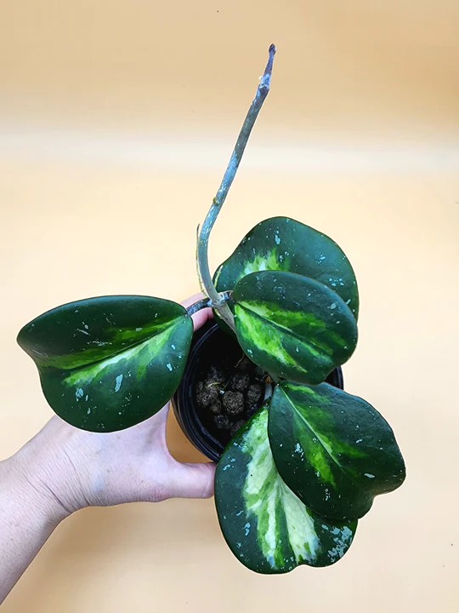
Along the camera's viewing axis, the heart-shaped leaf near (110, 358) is 0.40 m out.
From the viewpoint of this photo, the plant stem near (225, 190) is 0.37 m away.
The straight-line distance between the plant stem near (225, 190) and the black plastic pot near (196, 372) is 0.17 m.
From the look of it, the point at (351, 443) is 0.41 m from the camera.
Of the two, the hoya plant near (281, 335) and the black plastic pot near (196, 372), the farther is the black plastic pot.
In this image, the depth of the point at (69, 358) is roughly 0.39 m.
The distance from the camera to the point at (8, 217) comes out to 0.67 m.
